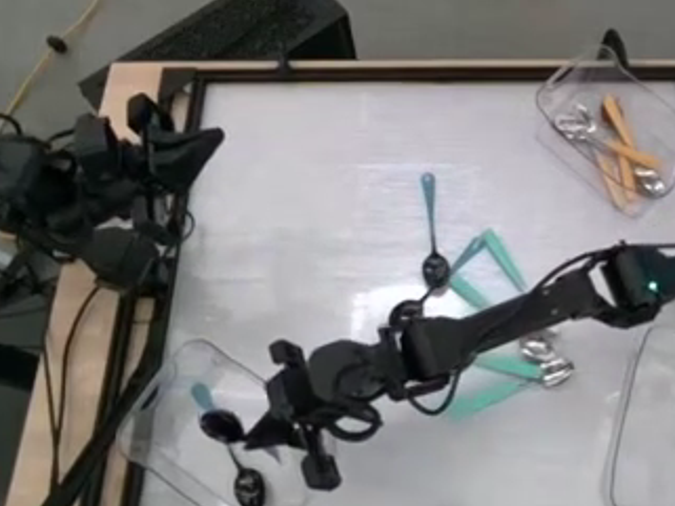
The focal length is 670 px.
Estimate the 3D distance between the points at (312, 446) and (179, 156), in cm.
35.8
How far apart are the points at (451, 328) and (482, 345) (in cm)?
4.0
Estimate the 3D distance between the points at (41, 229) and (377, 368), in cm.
41.2
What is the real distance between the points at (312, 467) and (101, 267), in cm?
40.2
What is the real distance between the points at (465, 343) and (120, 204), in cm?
39.8
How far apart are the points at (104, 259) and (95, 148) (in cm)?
31.1
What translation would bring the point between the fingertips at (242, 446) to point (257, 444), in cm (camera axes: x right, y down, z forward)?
2.2, -0.9, -1.6
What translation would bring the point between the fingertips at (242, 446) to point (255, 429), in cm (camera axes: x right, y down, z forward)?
1.7, -2.2, -0.5
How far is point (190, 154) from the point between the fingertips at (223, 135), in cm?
3.9
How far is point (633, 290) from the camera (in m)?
0.757
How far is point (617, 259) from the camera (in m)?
0.774
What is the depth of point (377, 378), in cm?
71.4
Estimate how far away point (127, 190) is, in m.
0.694
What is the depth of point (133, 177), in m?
0.687
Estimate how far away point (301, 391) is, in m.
0.733
